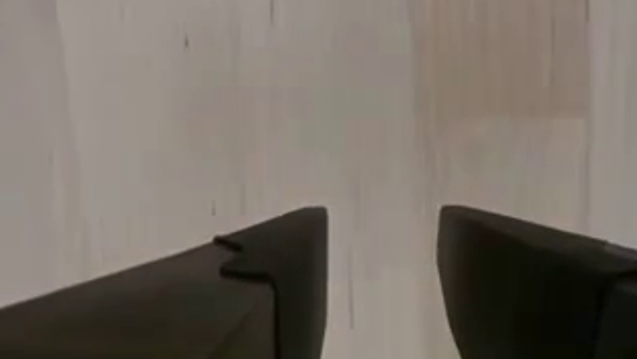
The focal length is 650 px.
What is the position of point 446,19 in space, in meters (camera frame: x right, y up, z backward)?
(0.034, 0.043, -0.170)

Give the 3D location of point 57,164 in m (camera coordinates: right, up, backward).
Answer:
(-0.072, 0.004, -0.181)

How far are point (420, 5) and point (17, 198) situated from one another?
12.3 centimetres

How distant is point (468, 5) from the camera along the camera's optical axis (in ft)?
0.556

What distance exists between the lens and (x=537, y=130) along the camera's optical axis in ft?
0.578

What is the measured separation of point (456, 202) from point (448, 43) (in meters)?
0.043

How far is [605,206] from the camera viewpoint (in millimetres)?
180

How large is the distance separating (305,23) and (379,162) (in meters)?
0.043

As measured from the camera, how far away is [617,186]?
17.9cm

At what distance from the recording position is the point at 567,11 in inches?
6.66

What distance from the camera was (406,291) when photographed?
0.614 feet

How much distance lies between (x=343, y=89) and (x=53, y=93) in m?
0.079

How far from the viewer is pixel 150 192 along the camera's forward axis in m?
0.182

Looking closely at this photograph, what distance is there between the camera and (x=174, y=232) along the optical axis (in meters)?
0.185

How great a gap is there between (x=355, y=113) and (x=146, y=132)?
2.26 inches

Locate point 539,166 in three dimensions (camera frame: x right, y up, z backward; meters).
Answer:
(0.060, 0.004, -0.178)

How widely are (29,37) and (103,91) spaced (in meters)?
0.025

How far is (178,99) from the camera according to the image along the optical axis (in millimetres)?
176
